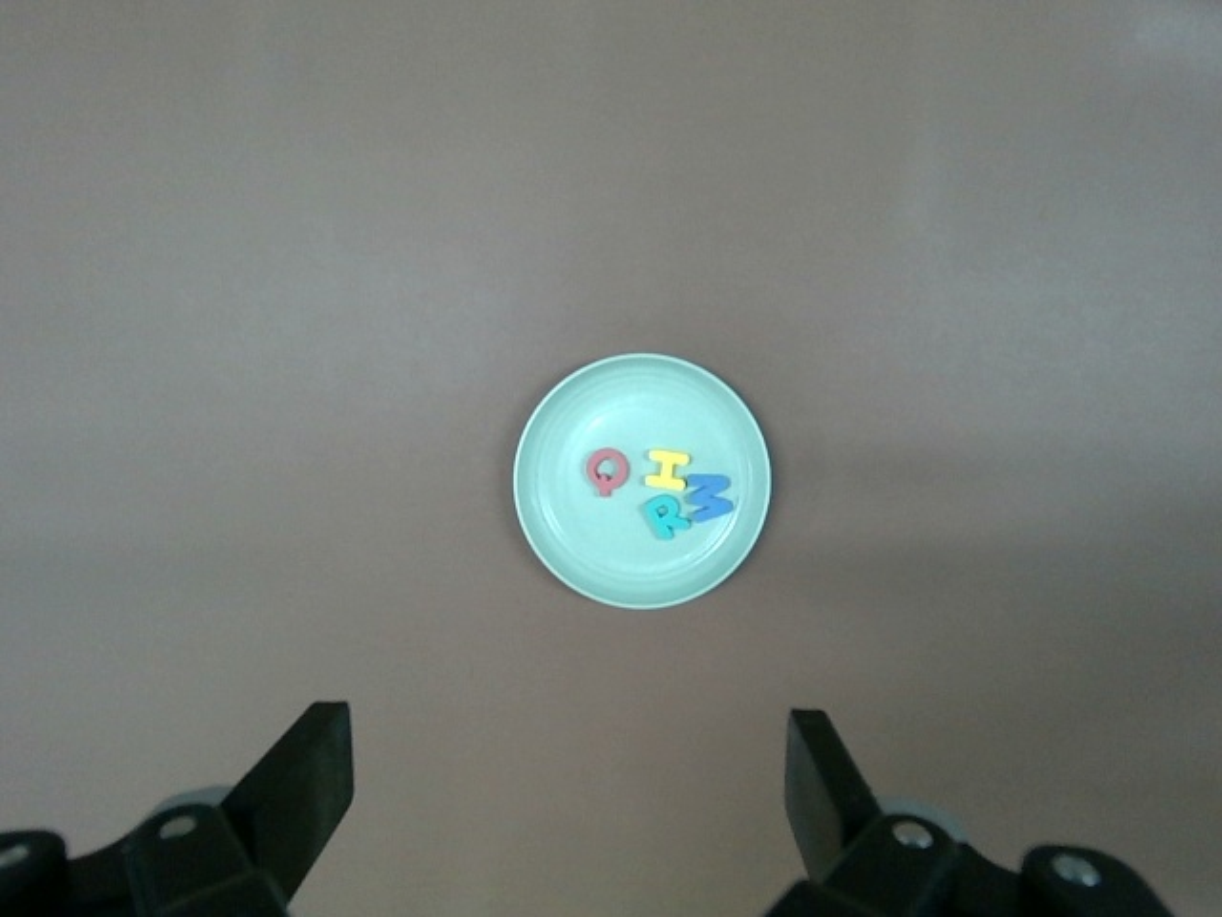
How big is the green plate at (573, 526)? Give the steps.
Actual span ≈ 20.1 cm
Edge pixels: (514, 481), (772, 481)
Span in the image = 772 - 514 = 258 px
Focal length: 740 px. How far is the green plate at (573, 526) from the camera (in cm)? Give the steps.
Distance = focal length · actual span / span in the image = 740 · 20.1 / 258 = 57.7 cm
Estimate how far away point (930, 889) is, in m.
0.093
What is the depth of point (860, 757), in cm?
62.5
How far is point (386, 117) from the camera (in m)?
0.574
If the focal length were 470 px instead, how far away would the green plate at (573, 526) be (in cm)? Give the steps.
Distance = focal length · actual span / span in the image = 470 · 20.1 / 258 = 36.6 cm
